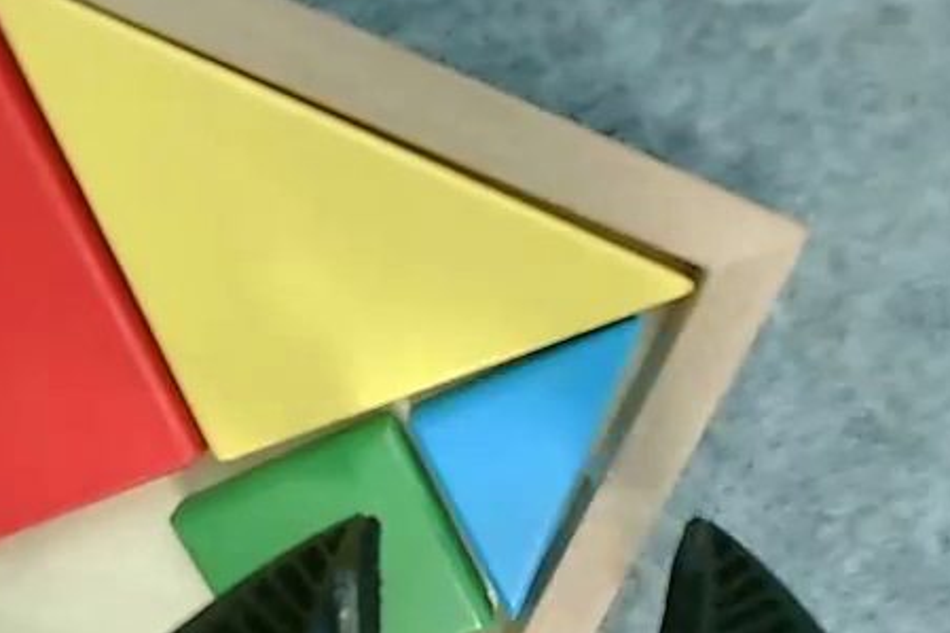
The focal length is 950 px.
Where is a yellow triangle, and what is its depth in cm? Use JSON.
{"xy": [320, 272], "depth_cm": 12.4}
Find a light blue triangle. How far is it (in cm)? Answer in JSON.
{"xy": [508, 439], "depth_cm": 13.0}
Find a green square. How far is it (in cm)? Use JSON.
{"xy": [240, 523], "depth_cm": 13.3}
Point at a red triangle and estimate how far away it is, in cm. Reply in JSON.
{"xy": [9, 396], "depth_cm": 13.0}
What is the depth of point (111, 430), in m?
0.131
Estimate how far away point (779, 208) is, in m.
0.130
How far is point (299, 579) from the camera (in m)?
0.109
